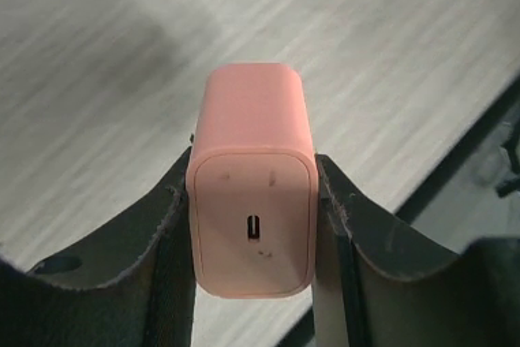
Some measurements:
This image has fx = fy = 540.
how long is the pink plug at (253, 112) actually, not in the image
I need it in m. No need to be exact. approx. 0.06 m
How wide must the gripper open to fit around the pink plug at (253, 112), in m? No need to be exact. approx. 0.03 m
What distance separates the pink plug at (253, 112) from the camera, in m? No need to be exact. approx. 0.12 m
